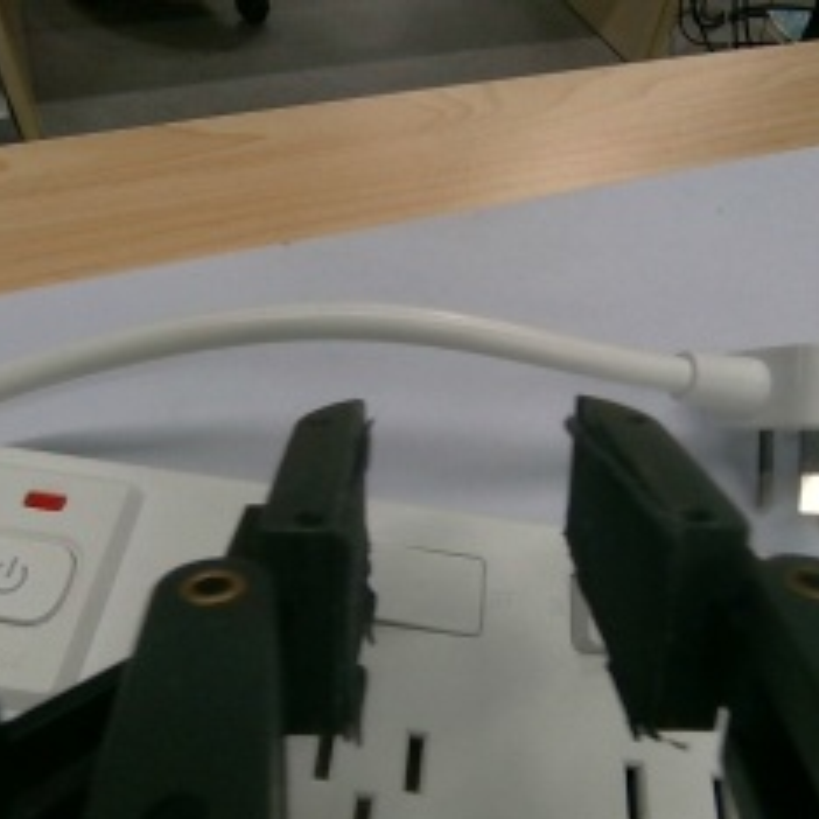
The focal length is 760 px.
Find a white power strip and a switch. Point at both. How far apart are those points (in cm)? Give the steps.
White power strip: at (498, 754), depth ≈ 10.9 cm
Switch: at (12, 568), depth ≈ 11.7 cm
Difference in the image plane ≈ 7.8 cm
Depth difference = 11.7 − 10.9 = 0.8 cm
Total distance = √(difference in the image plane² + depth difference²) = √(7.8² + 0.8²) = 7.8 cm
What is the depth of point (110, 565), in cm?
12.1
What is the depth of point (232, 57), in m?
1.514
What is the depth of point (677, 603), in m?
0.073
